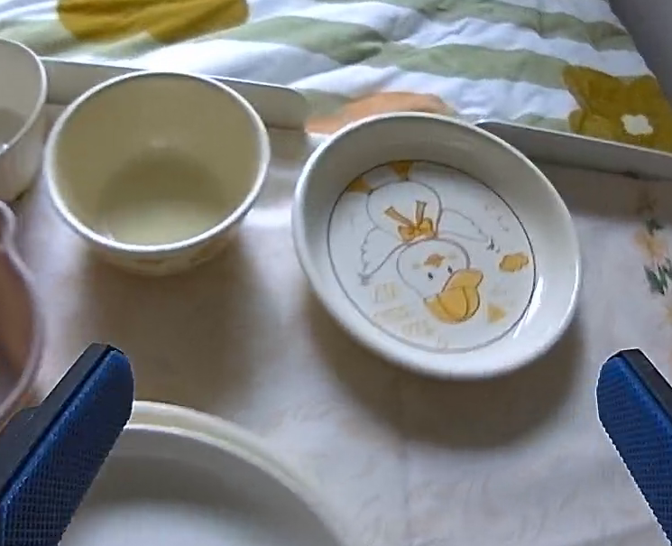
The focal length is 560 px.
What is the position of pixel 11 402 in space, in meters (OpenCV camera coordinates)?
(-0.122, 0.053, 0.181)

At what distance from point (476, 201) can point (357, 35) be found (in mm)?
426

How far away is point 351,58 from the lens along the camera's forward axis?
66.3 centimetres

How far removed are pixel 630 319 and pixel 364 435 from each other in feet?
0.645

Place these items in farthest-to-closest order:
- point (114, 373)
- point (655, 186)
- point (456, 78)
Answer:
1. point (456, 78)
2. point (655, 186)
3. point (114, 373)

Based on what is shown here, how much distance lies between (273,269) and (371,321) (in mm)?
59

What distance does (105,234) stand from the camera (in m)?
0.286

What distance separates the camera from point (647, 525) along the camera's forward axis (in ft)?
0.866

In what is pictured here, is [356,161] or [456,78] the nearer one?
[356,161]

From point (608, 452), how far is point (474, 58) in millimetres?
599

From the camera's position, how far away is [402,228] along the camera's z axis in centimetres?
32.9

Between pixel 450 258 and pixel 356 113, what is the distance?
1.136ft

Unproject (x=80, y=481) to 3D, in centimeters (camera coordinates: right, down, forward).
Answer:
(-4.5, 3.8, 8.6)

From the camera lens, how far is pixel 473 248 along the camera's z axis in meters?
0.333

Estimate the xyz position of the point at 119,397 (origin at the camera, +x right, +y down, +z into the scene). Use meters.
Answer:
(-0.042, 0.025, 0.101)

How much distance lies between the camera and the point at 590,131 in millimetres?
701

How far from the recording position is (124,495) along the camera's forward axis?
0.211 metres

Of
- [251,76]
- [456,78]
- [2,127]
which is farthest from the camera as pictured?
[456,78]

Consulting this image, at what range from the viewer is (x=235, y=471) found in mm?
211

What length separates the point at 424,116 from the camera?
1.109 feet

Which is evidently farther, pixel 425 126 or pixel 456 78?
pixel 456 78

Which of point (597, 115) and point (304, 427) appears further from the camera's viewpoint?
point (597, 115)

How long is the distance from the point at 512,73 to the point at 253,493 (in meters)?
0.681
